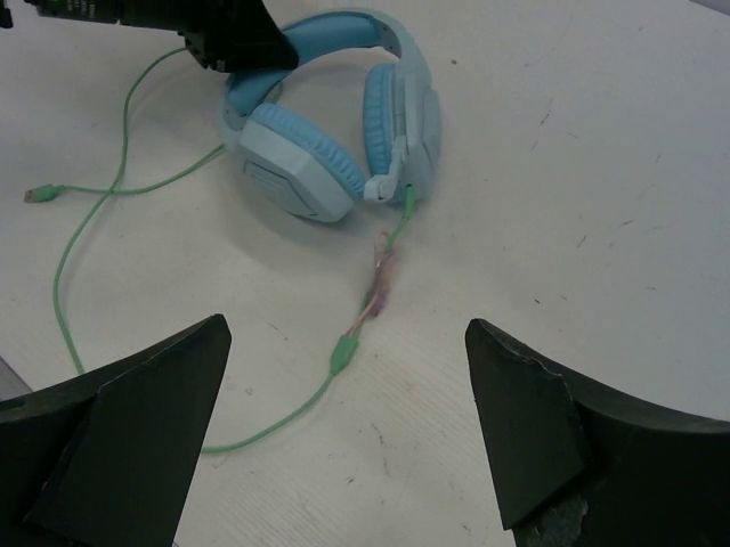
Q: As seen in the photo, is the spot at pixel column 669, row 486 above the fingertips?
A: No.
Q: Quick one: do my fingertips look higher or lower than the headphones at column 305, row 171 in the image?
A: In the image, the fingertips appear lower than the headphones at column 305, row 171.
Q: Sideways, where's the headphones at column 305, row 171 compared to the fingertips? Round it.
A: About 0.04 meters left.
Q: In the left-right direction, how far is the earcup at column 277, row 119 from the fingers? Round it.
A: 0.06 meters left or so.
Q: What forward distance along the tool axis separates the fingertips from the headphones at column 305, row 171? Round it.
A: 0.17 meters more.
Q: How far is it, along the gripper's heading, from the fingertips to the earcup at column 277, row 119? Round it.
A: Roughly 0.20 meters.
